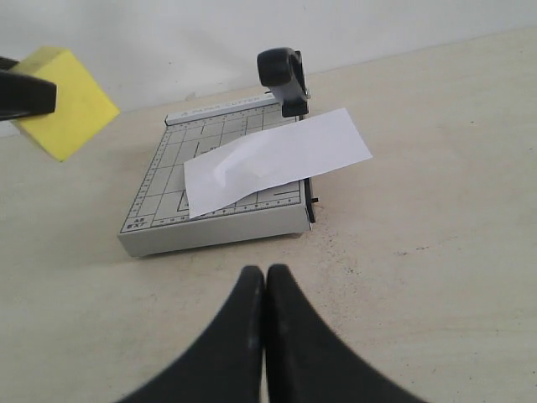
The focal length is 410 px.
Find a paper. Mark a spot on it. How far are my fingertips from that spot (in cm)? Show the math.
Where the fingertips would meet: at (265, 294), depth ≈ 12.0 cm
Paper: at (233, 176), depth ≈ 41.1 cm
Forward = object depth - fingertip depth = 41.1 - 12.0 = 29.1 cm
Right of the fingertips ≈ -3.3 cm
Down from the fingertips ≈ -4.0 cm
Total distance = √(forward² + right² + down²) = √(29.1² + (-3.3)² + (-4.0)²) = 29.6 cm
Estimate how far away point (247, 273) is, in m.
0.11
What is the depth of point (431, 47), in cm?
62.2
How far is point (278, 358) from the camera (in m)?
0.08
